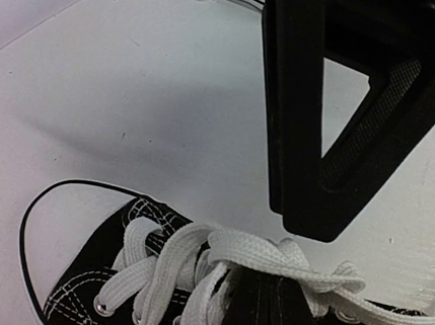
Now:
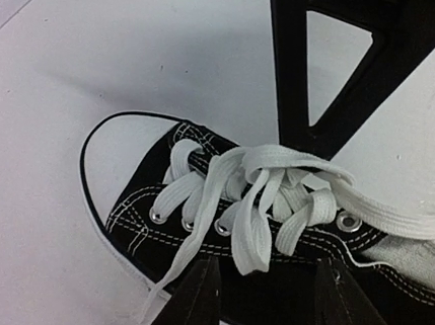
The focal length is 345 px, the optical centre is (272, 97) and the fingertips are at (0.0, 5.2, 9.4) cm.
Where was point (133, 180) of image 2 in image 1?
[77, 261]
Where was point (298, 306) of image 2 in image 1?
out of view
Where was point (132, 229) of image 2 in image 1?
[73, 319]
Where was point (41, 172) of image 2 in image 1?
out of view
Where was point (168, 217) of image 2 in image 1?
[117, 309]
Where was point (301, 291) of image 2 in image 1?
out of view
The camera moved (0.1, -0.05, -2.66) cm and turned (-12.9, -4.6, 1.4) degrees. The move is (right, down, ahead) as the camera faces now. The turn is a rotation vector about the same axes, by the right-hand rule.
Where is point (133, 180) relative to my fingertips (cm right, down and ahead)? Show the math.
In image 1: (77, 261)
Lens distortion: too large to triangulate
Depth by eye ≈ 16.0 cm
Right of the camera ≈ -6.9 cm
Down from the camera ≈ 4.2 cm
Offset = (right, down, depth) − fingertips = (-6.9, 4.2, 16.0) − (0.0, 5.2, 9.4) = (-6.9, -1.0, 6.6) cm
Is that point where the fingertips would close? no
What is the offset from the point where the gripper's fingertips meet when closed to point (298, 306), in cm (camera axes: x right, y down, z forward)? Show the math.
In image 1: out of view, so can't triangulate
Depth by eye ≈ 12.3 cm
Right of the camera ≈ 1.1 cm
Down from the camera ≈ 8.5 cm
Offset = (right, down, depth) − fingertips = (1.1, 8.5, 12.3) − (0.0, 5.2, 9.4) = (1.1, 3.3, 2.9) cm
Is that point where the fingertips would close? no
